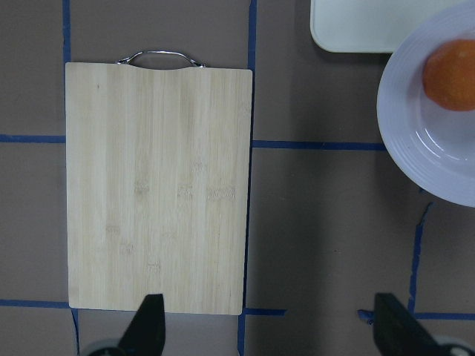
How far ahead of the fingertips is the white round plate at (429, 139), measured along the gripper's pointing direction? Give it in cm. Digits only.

27.1

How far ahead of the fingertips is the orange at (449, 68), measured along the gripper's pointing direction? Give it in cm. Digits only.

21.9

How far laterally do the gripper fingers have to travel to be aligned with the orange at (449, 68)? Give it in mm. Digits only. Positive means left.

-210

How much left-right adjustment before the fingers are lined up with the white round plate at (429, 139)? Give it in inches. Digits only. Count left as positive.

-8.7

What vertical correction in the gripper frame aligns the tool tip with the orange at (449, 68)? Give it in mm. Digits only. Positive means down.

-153

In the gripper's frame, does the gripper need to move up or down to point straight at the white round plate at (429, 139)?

up

